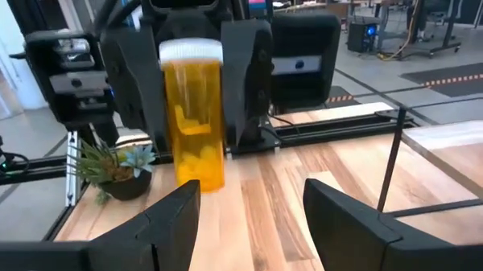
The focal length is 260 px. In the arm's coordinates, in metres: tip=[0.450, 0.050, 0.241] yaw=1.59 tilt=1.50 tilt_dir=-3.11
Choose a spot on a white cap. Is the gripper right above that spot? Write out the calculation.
White cap: pixel (172, 53)
Spot straight below the gripper: below the image
Error right in the image: about -0.026 m
Error up in the image: about 0.017 m
Image right, in the arm's axes = (cos(yaw), sin(yaw)) = (cos(1.59), sin(1.59)) = (-0.019, 1.000)
Image up, in the arm's axes = (-sin(yaw), cos(yaw)) = (-1.000, -0.019)
Move = error right * image right + error up * image up = -0.026 * (-0.019, 1.000) + 0.017 * (-1.000, -0.019) = (-0.017, -0.026) m
Goal = tip + move = (0.450, 0.050) + (-0.017, -0.026) = (0.433, 0.024) m
Distance to move = sqrt((-0.017)^2 + (-0.026)^2) = 0.031 m
Lined up (within 0.02 m)? 0.031 >= 0.02, so no
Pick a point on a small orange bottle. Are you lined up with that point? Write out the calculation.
Small orange bottle: pixel (190, 55)
Spot straight below the gripper: below the image
Error right in the image: about -0.019 m
Error up in the image: about 0.018 m
Image right, in the arm's axes = (cos(yaw), sin(yaw)) = (cos(1.59), sin(1.59)) = (-0.019, 1.000)
Image up, in the arm's axes = (-sin(yaw), cos(yaw)) = (-1.000, -0.019)
Move = error right * image right + error up * image up = -0.019 * (-0.019, 1.000) + 0.018 * (-1.000, -0.019) = (-0.018, -0.019) m
Goal = tip + move = (0.450, 0.050) + (-0.018, -0.019) = (0.432, 0.031) m
Distance to move = sqrt((-0.018)^2 + (-0.019)^2) = 0.026 m
Lined up (within 0.02 m)? 0.026 >= 0.02, so no
